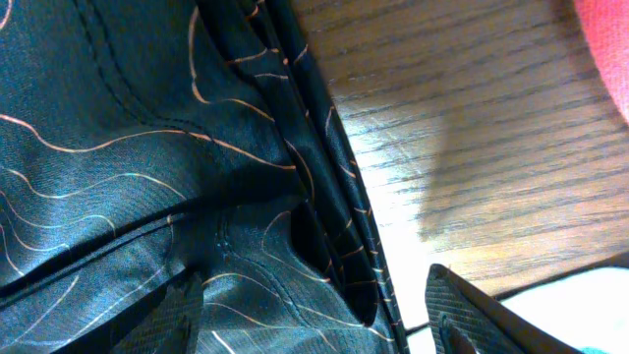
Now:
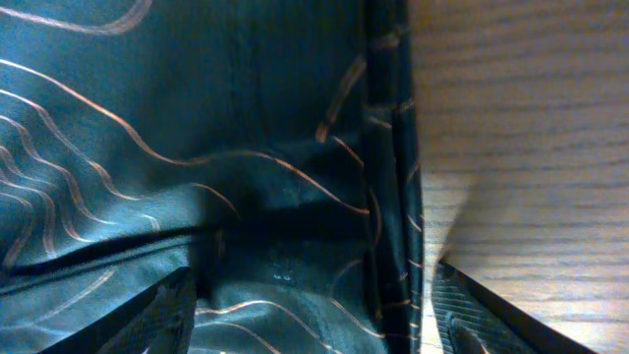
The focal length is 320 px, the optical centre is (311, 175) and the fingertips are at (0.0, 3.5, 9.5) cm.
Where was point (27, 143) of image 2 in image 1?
out of view
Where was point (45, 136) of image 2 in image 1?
out of view
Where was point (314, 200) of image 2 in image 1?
[240, 166]
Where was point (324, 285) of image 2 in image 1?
[256, 242]
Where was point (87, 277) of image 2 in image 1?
[56, 286]
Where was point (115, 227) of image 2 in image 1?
[68, 231]
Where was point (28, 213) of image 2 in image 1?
out of view
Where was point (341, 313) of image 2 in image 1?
[284, 266]
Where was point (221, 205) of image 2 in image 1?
[160, 189]
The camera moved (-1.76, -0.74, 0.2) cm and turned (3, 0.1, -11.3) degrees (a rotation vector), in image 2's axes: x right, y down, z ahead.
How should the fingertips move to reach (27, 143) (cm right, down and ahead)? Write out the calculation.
In image 1: out of view, so can't triangulate
Estimated depth ~ 8.0 cm
Right of the camera = (x - centre x) * depth / focal length = (27 - 311) * 8.0 / 320 = -7.1 cm
Down from the camera = (y - centre y) * depth / focal length = (143 - 175) * 8.0 / 320 = -0.8 cm
Offset = (right, down, depth) - fingertips = (-7.1, -0.8, 8.0) - (0.0, 3.5, 9.5) = (-7.1, -4.3, -1.5) cm
Between the fingers? no
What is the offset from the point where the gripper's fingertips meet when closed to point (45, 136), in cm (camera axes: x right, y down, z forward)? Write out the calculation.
In image 1: out of view, so can't triangulate
Estimated depth ~ 7.8 cm
Right of the camera = (x - centre x) * depth / focal length = (45 - 311) * 7.8 / 320 = -6.5 cm
Down from the camera = (y - centre y) * depth / focal length = (136 - 175) * 7.8 / 320 = -1.0 cm
Offset = (right, down, depth) - fingertips = (-6.5, -1.0, 7.8) - (0.0, 3.5, 9.5) = (-6.5, -4.5, -1.7) cm
Between the fingers? no
